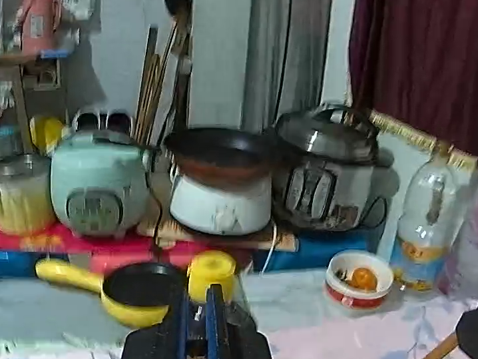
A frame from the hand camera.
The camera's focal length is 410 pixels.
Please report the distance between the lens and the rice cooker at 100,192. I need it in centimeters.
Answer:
80
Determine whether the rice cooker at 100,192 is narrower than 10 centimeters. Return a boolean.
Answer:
false
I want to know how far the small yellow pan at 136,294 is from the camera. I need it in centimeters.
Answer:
64
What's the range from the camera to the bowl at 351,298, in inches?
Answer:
24
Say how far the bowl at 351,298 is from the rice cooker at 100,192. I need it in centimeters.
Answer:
51
